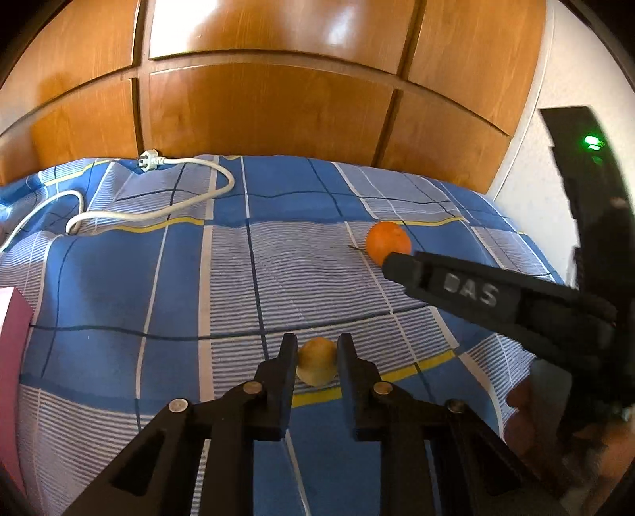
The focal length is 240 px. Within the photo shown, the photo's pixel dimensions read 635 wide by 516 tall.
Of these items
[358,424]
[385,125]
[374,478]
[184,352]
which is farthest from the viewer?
[385,125]

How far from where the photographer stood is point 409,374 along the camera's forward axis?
5.58 inches

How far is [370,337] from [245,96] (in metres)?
0.331

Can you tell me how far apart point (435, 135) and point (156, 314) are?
0.502 meters

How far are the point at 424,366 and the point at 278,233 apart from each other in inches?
6.23

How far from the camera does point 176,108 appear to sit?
23.5 centimetres

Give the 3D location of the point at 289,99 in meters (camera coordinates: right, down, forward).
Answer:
(-0.036, -0.249, 0.277)

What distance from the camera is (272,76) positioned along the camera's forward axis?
24.5cm

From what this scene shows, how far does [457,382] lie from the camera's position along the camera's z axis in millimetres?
138

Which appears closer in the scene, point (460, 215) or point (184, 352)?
point (184, 352)

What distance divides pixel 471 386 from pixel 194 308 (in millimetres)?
199

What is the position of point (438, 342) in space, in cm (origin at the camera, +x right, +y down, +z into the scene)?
(9.2, 4.9, 16.1)

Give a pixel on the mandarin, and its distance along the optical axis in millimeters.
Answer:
(387,242), 190 millimeters

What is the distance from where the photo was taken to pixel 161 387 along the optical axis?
106 millimetres

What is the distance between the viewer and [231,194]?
23.6cm

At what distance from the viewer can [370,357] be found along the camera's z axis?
5.77 inches

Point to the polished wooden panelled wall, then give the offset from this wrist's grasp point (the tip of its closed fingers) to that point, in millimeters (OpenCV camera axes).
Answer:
(258, 103), offset (-78, -275, 139)

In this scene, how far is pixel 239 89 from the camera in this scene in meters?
0.246

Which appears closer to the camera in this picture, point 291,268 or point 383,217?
point 291,268
